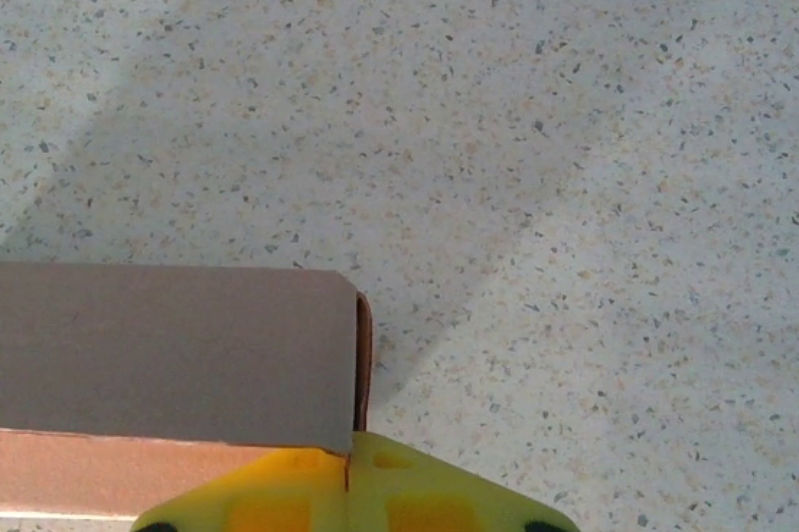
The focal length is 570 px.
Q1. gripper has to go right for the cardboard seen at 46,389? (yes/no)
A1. No

